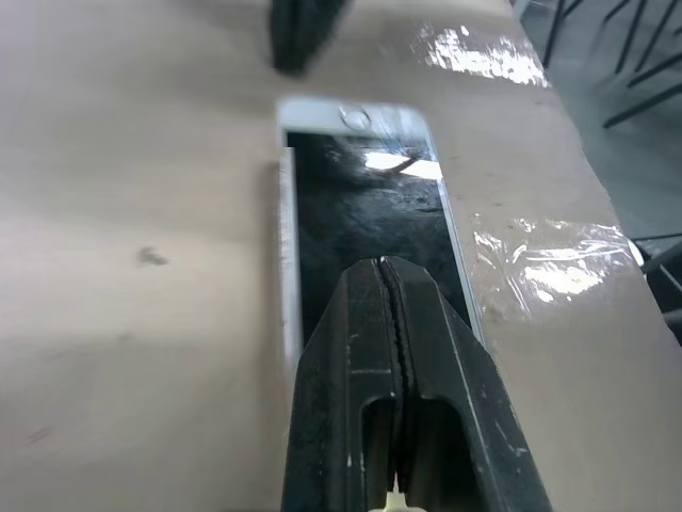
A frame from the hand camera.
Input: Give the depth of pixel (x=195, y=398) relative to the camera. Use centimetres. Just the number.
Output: 10.1
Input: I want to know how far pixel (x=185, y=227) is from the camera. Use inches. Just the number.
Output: 5.1
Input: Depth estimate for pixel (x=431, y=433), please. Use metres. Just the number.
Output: 0.059
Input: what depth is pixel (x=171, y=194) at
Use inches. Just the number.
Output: 5.3
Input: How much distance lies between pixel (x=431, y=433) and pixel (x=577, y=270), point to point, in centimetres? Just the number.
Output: 11.9
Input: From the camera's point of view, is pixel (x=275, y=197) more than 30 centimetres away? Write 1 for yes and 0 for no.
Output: 0
